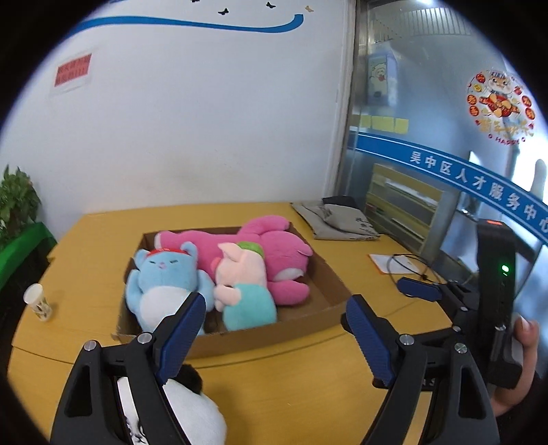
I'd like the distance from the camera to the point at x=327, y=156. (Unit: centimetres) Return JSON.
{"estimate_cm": 106.5}
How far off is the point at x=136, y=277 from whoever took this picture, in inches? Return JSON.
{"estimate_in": 12.7}
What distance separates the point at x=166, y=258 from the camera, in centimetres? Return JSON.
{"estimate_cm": 33.5}
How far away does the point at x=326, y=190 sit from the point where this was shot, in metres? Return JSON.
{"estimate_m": 1.169}
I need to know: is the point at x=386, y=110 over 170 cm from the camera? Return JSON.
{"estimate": false}
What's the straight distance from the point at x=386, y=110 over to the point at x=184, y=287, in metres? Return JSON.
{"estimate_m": 1.091}
